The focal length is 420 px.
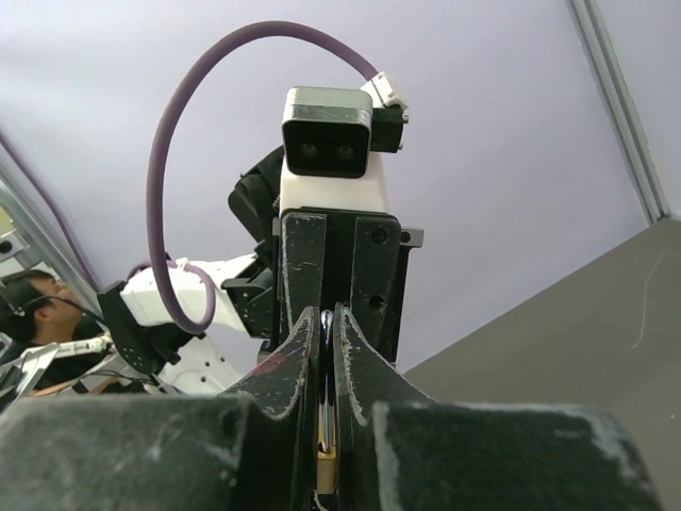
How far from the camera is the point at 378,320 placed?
193mm

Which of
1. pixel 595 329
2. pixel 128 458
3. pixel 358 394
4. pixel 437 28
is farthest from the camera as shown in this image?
pixel 437 28

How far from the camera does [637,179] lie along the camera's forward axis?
81.4 centimetres

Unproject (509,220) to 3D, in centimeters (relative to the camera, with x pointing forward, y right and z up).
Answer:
(81.4, 33.1, 7.5)

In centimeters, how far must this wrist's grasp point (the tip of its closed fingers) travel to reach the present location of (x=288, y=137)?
9.3

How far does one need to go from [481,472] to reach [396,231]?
17.1 centimetres

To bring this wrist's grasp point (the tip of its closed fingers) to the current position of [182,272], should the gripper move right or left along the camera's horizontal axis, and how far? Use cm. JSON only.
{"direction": "left", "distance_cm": 15.6}

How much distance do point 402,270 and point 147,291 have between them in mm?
321

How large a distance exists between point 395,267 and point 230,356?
2.288ft

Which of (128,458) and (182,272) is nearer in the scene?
(128,458)

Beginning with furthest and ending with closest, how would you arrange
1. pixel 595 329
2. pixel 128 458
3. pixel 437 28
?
pixel 437 28 → pixel 595 329 → pixel 128 458

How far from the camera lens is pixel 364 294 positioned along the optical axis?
0.195 metres

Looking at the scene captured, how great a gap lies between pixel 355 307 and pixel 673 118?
2.631 ft

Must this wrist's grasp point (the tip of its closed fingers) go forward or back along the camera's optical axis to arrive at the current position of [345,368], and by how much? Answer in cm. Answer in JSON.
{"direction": "back", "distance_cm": 5.9}

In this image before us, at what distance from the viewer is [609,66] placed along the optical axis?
2.452 ft

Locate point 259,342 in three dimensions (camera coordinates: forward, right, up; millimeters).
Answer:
(822, -160, -164)

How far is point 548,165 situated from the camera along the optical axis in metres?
0.796

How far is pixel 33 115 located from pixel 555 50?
2.991 ft

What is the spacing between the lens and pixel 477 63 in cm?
73.7

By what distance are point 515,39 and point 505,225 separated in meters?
0.333

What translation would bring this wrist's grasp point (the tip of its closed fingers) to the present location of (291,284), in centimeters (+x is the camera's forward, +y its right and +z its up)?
(4.7, -1.9, 0.8)

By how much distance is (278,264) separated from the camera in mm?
225

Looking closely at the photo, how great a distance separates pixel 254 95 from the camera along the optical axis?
71.2 cm

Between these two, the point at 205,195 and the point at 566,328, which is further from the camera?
the point at 205,195

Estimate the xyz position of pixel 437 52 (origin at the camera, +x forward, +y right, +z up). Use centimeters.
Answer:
(72.5, 17.1, 36.1)

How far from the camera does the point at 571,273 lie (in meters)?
0.815

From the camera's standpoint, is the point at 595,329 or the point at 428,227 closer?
the point at 595,329
